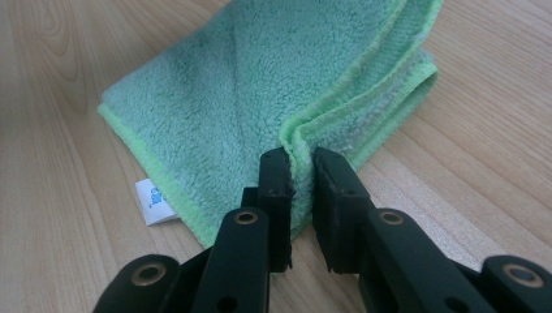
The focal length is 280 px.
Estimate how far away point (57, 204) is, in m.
0.147
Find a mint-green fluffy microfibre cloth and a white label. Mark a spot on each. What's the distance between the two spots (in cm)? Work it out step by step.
Mint-green fluffy microfibre cloth: pixel (301, 74), depth ≈ 11.5 cm
White label: pixel (158, 211), depth ≈ 12.7 cm
Gap in the image plane ≈ 8.6 cm
Depth gap = 12.7 - 11.5 = 1.2 cm
Straight-line distance = sqrt(gap in the image plane^2 + depth gap^2) = sqrt(8.6^2 + 1.2^2) = 8.7 cm
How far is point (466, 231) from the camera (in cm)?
9.8
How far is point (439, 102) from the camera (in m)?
0.123
